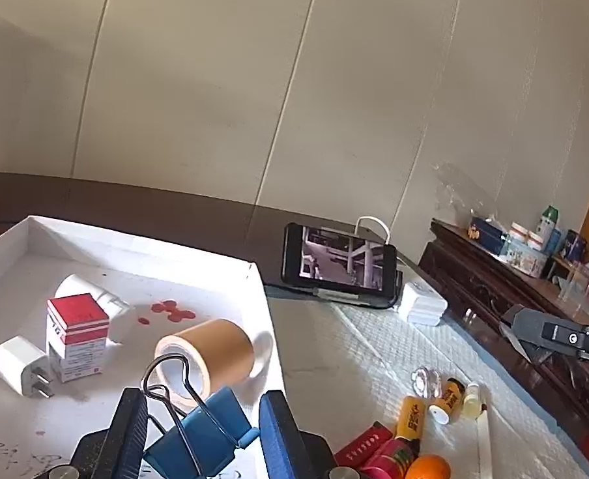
Depth to the surface at <238, 219>, please. Use a full sentence.
The surface at <238, 219> appears at a camera distance of 70.7 cm.

Which is nearer to the camera, would you say: the surface at <245, 57> or the surface at <473, 460>? Use a full sentence.
The surface at <245, 57> and the surface at <473, 460> differ in depth, and the closer of them is the surface at <473, 460>.

Where along the depth axis is the surface at <355, 352>, counting from the camera? Use a full sentence.
The depth of the surface at <355, 352> is 39.2 cm.

Please report the distance between the lens and the surface at <266, 34>. Use a full sentence.
The distance from the camera to the surface at <266, 34> is 74.6 cm.

How far apart are the surface at <245, 57> and the surface at <238, 219> in real space, point to point? Reply in plain English.
Straight-line distance, the surface at <245, 57> to the surface at <238, 219>: 33.5 cm.

what depth is the surface at <517, 131> at
Use a full sentence.
From the viewpoint of this photo, the surface at <517, 131> is 111.6 cm away.

In this picture, how far from the camera is the surface at <300, 371>? Use a full sentence.
The camera is separated from the surface at <300, 371> by 33.2 cm.

